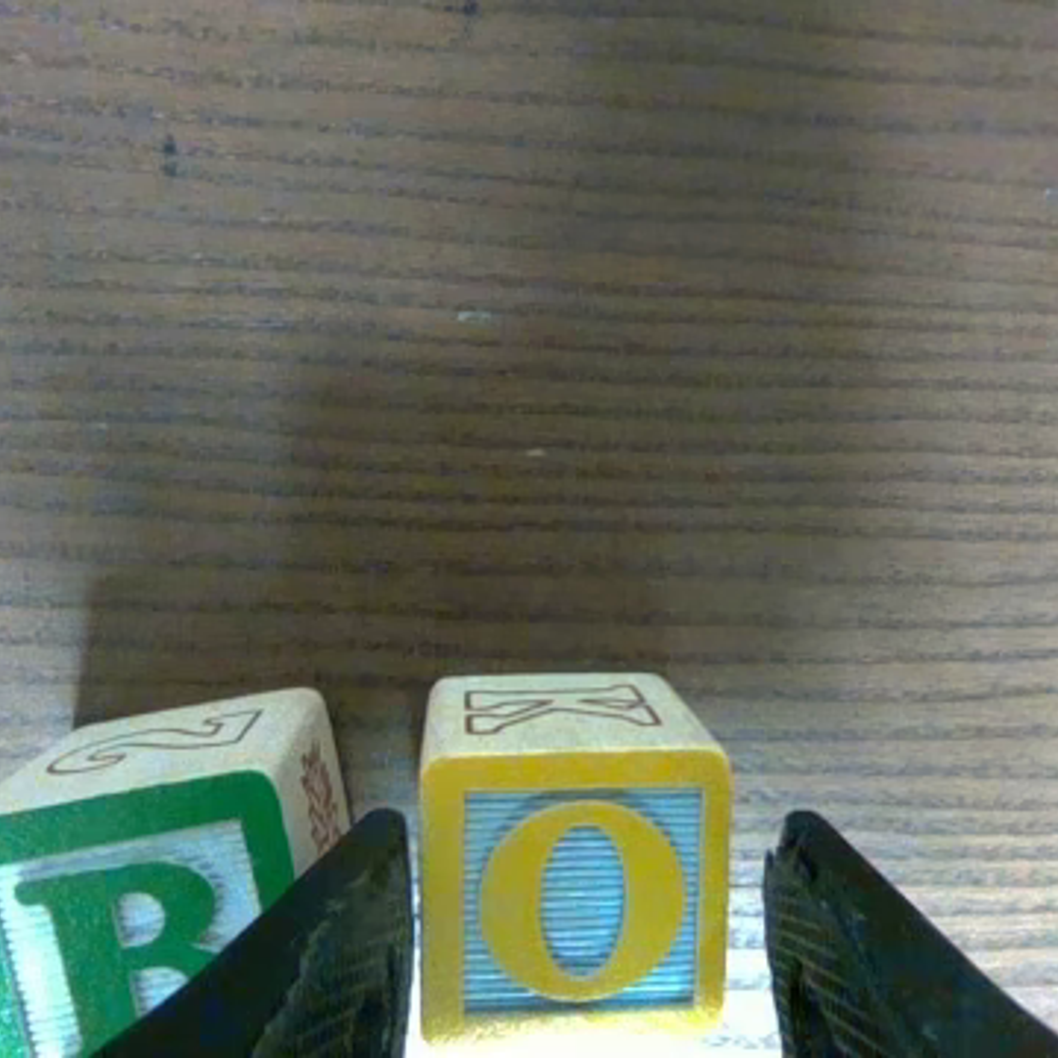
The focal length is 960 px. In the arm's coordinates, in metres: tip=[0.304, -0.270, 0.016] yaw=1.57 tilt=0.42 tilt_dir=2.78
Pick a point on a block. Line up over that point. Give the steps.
Block: pixel (571, 765)
Going straight down, the gripper lands at: (573, 868)
Error right in the picture ≈ -0.002 m
Error up in the picture ≈ 0.014 m
Picture right, in the arm's axes = (cos(yaw), sin(yaw)) = (cos(1.57), sin(1.57)) = (0.001, 1.000)
Picture up, in the arm's axes = (-sin(yaw), cos(yaw)) = (-1.000, 0.001)
Move = error right × picture right + error up × picture up = -0.002 × (0.001, 1.000) + 0.014 × (-1.000, 0.001) = (-0.014, -0.002) m
Target = tip + move = (0.304, -0.270) + (-0.014, -0.002) = (0.290, -0.272) m
Distance to move = √((-0.014)² + (-0.002)²) = 0.014 m
Lined up before the move (within 0.02 m)? 0.014 < 0.02, so yes
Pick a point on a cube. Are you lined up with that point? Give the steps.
Cube: pixel (127, 850)
Going straight down, the gripper lands at: (573, 868)
Error right in the picture ≈ -0.040 m
Error up in the picture ≈ 0.006 m
Picture right, in the arm's axes = (cos(yaw), sin(yaw)) = (cos(1.57), sin(1.57)) = (0.001, 1.000)
Picture up, in the arm's axes = (-sin(yaw), cos(yaw)) = (-1.000, 0.001)
Move = error right × picture right + error up × picture up = -0.040 × (0.001, 1.000) + 0.006 × (-1.000, 0.001) = (-0.006, -0.040) m
Target = tip + move = (0.304, -0.270) + (-0.006, -0.040) = (0.298, -0.310) m
Distance to move = √((-0.006)² + (-0.040)²) = 0.040 m
Lined up (within 0.02 m)? 0.040 ≥ 0.02, so no
